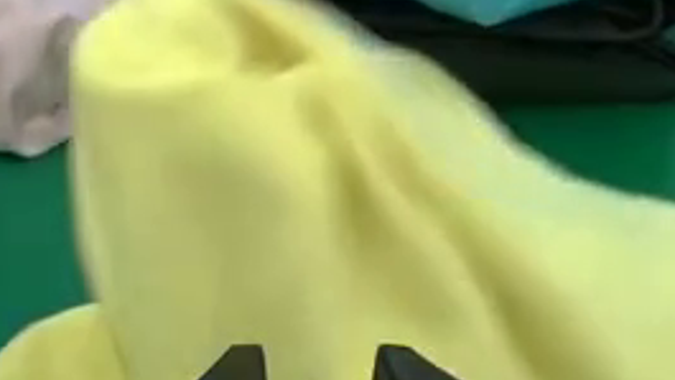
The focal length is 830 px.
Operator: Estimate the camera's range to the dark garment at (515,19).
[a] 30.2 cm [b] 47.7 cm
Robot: b
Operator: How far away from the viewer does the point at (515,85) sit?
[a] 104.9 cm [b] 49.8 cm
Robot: b
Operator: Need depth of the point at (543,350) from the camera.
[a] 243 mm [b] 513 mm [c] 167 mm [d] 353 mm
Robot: c
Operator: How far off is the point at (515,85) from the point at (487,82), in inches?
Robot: 0.6 in
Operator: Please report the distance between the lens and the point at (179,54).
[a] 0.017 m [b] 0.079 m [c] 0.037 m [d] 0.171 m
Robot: d
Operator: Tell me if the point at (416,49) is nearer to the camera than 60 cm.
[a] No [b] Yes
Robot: b
